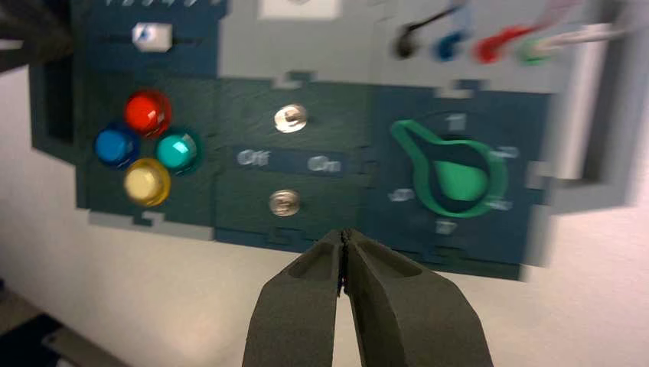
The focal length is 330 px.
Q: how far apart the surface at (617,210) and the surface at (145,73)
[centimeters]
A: about 35.9 cm
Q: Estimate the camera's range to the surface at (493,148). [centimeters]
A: about 18.3 cm
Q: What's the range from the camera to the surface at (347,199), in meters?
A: about 0.202 m
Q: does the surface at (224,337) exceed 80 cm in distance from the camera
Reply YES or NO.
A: NO
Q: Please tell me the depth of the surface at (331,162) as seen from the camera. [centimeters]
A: about 20.1 cm
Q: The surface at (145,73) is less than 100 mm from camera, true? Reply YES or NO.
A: NO
